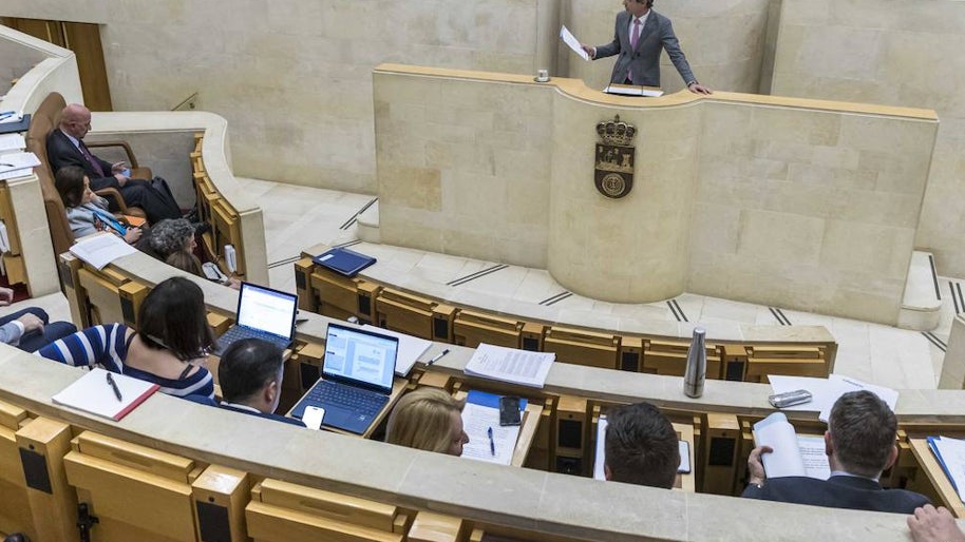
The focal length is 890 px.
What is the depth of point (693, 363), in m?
3.273
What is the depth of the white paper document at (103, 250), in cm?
463.1
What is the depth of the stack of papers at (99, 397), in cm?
280.9
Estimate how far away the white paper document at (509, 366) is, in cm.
351.6
